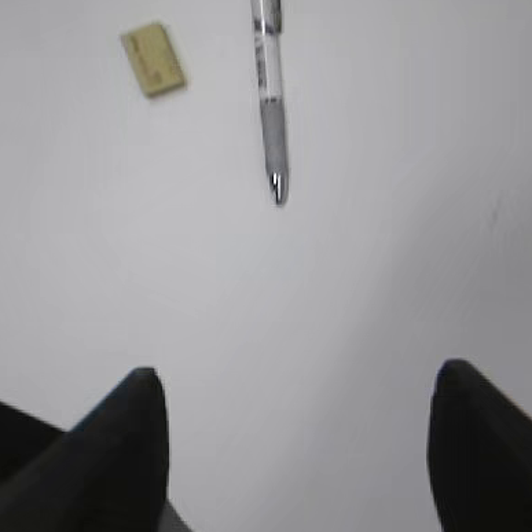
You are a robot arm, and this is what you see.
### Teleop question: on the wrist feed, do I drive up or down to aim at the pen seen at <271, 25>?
up

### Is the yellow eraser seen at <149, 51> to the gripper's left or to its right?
left

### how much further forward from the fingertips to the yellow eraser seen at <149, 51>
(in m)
0.245 meters

